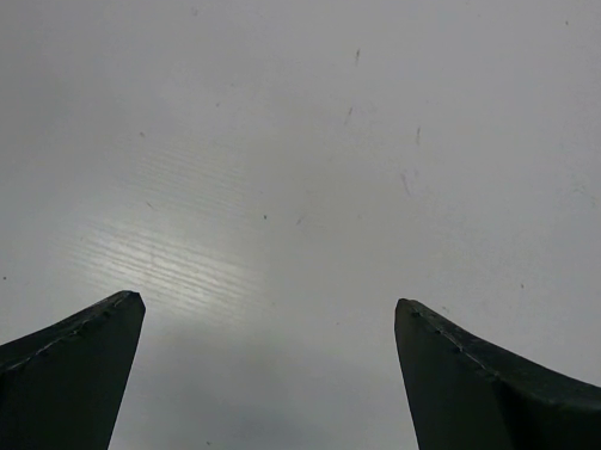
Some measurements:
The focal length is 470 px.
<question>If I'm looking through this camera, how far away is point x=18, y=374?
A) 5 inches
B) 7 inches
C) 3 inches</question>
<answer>C</answer>
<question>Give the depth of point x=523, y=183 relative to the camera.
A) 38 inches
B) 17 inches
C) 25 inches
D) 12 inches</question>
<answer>B</answer>
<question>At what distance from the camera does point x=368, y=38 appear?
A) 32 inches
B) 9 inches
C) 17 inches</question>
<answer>C</answer>
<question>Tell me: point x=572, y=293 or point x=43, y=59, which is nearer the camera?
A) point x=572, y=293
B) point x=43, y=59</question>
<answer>B</answer>
